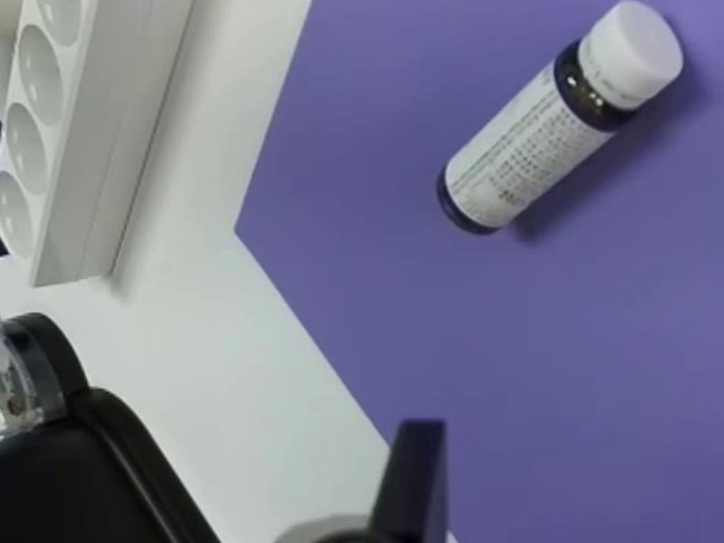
range to the spot at 253,473: 47.1 cm
Euclidean the spot at 212,147–the spot at 477,528: 19.0 cm
direct distance the spot at 265,368–the spot at 253,473: 6.0 cm
sensor-to-spot at 477,528 distance: 35.0 cm
camera range to the spot at 495,201: 27.9 cm
line length the spot at 648,97 to the spot at 495,201: 5.4 cm
depth at the spot at 212,147: 43.3 cm
